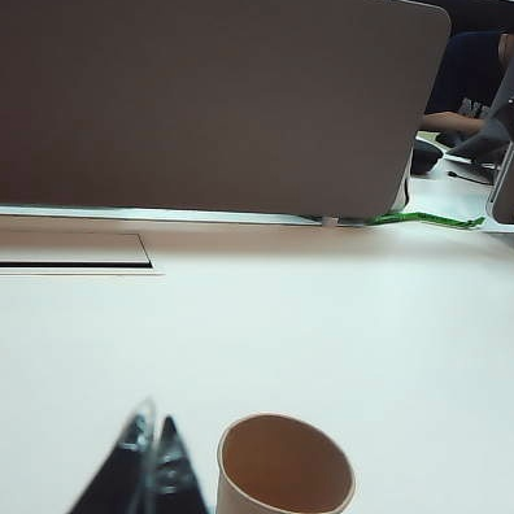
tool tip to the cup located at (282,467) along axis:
6.8 in
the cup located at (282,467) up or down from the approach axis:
down
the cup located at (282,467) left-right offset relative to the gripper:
right: 2.1 in
